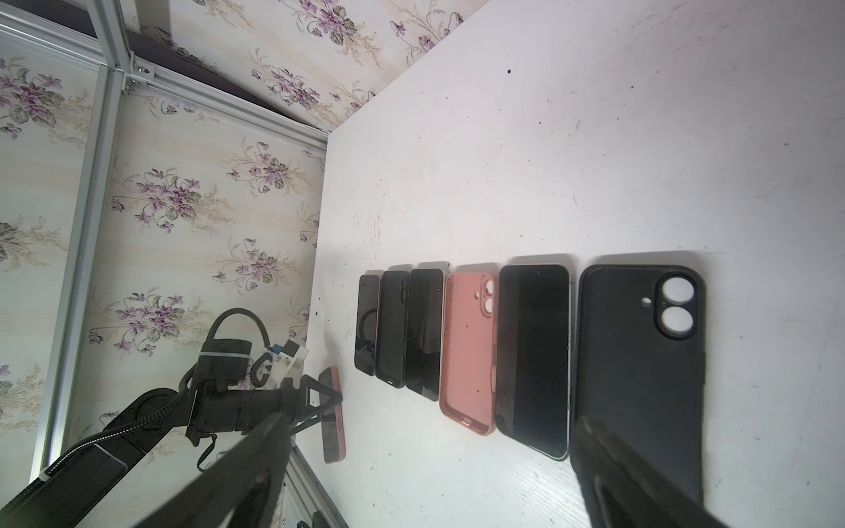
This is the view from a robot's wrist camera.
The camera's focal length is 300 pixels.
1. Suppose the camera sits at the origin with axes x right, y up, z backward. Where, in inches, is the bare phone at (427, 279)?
(-0.1, -0.9, -14.8)
